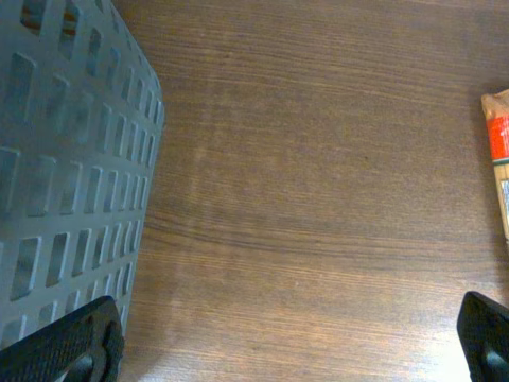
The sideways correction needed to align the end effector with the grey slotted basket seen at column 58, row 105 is 121 millimeters to the left.
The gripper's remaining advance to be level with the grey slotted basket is 108 millimeters.
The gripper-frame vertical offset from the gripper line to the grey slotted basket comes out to 34 millimeters up.
